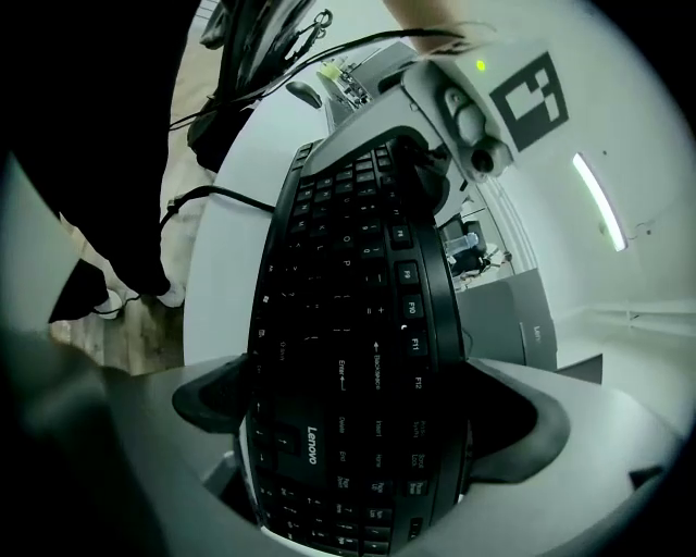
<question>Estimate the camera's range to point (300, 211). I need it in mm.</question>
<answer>That's 135 mm.</answer>
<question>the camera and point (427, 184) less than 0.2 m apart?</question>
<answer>Yes</answer>
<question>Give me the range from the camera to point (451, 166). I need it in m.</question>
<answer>That's 0.105 m.</answer>
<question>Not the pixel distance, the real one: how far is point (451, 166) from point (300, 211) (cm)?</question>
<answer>The distance is about 13.3 cm.</answer>
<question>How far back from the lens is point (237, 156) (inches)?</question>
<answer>The depth is 5.5 in.</answer>
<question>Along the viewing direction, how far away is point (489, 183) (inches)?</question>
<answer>Looks like 87.8 in.</answer>
